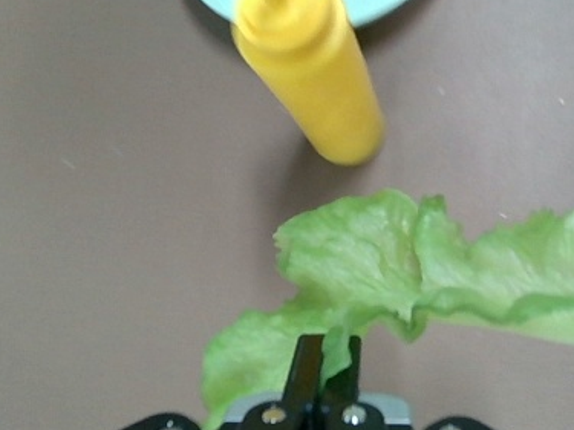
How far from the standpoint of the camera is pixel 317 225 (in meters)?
0.203

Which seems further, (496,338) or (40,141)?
(40,141)

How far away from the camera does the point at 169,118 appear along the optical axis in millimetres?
399

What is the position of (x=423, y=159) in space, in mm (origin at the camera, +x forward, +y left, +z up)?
(350, -82, 33)

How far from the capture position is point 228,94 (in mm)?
391

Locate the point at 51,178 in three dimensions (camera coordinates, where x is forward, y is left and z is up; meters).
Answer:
(0.412, 0.153, 0.025)

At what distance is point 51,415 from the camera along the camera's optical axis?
0.380m

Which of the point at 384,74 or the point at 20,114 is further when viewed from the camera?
the point at 20,114

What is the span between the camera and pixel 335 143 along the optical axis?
0.316 meters

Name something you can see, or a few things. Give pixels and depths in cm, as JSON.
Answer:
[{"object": "leaf", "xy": [490, 279], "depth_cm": 18.4}]

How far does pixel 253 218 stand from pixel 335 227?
17.3cm

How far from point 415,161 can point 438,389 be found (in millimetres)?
130

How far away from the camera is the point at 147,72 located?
410 millimetres

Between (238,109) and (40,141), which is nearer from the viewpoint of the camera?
(238,109)

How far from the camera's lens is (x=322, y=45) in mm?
226

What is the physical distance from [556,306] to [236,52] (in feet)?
0.938

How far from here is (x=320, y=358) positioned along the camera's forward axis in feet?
0.490

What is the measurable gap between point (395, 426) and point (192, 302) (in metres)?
0.258
